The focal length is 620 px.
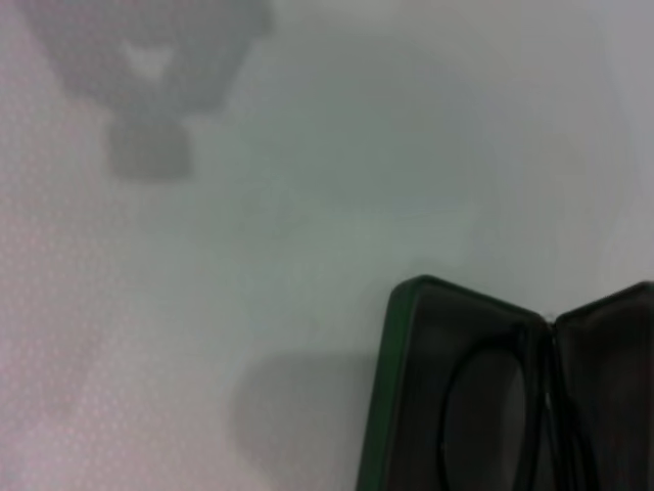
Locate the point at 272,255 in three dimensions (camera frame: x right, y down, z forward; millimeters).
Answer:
(-22, 3, 220)

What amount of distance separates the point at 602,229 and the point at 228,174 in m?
0.181

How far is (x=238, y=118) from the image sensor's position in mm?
223

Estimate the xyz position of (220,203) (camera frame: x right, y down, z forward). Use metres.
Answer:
(-0.039, -0.015, 0.214)

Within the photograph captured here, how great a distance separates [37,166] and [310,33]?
11.3 cm

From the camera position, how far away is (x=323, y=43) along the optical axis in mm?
244

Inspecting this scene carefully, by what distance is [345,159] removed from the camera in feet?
0.787

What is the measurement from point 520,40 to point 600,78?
1.97 inches

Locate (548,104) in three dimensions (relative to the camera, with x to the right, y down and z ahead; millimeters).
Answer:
(101, -67, 293)

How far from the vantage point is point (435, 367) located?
22.9cm

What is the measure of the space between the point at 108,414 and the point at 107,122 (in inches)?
3.62

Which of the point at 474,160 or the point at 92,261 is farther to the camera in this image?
the point at 474,160

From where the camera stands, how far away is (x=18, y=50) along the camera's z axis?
7.65 inches

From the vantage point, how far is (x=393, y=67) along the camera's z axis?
0.845ft

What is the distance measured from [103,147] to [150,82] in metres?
0.029

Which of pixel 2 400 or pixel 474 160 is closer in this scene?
pixel 2 400

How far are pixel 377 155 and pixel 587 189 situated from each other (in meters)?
0.113

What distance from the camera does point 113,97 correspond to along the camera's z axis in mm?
204

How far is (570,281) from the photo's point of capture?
0.281 meters

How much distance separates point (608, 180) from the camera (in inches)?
11.82
